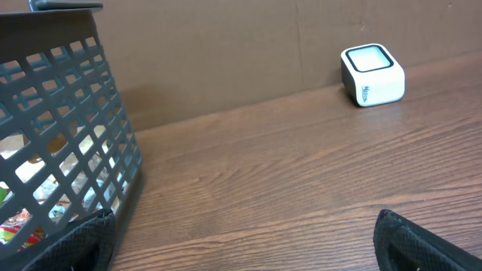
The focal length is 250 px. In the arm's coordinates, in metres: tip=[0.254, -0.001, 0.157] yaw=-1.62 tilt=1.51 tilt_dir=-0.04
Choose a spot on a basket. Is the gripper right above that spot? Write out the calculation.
Basket: at (68, 136)
Going straight down, the gripper lands: below the image
Offset right in the image ≈ -0.178 m
Offset up in the image ≈ 0.143 m
Image right, in the arm's axes = (cos(yaw), sin(yaw)) = (cos(-1.62), sin(-1.62)) = (-0.049, -0.999)
Image up, in the arm's axes = (-sin(yaw), cos(yaw)) = (0.999, -0.049)
Move = offset right × image right + offset up × image up = -0.178 × (-0.049, -0.999) + 0.143 × (0.999, -0.049) = (0.152, 0.171) m
Target = tip + move = (0.254, -0.001) + (0.152, 0.171) = (0.406, 0.170) m
Length of the move = √(0.152² + 0.171²) = 0.229 m
Lined up (within 0.02 m)? 0.229 ≥ 0.02, so no
